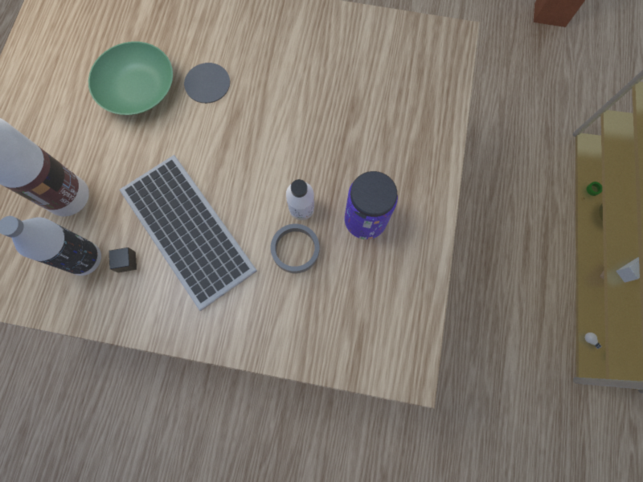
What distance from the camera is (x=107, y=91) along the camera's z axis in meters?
0.963

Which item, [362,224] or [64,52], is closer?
[362,224]

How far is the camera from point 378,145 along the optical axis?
94.3 cm

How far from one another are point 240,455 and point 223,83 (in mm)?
1107

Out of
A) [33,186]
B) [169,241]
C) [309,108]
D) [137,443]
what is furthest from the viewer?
[137,443]

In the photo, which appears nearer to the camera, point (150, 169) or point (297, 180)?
point (297, 180)

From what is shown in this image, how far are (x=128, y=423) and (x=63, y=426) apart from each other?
20.6 cm

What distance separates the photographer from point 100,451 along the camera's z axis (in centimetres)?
141.3

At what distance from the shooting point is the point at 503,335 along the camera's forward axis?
150.7cm

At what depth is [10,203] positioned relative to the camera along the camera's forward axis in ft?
2.983

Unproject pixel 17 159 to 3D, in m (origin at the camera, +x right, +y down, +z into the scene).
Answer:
(-0.477, -0.128, 0.705)

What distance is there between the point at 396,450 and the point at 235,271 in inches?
35.93

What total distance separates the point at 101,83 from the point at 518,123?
1438mm

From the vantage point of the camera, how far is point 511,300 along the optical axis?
1.537 meters

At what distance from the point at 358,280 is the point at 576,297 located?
104.7 cm

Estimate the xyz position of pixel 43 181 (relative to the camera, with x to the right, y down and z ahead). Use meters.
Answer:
(-0.480, -0.103, 0.775)

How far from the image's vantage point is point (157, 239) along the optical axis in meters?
0.875

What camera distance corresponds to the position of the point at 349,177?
0.924 meters

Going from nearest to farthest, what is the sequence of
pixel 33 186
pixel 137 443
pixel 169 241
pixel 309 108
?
pixel 33 186 → pixel 169 241 → pixel 309 108 → pixel 137 443

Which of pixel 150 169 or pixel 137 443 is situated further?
pixel 137 443

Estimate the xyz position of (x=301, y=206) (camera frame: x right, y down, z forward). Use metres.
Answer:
(-0.038, -0.063, 0.824)

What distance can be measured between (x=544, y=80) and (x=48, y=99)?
1.693 m

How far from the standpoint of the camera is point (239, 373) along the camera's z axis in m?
1.474
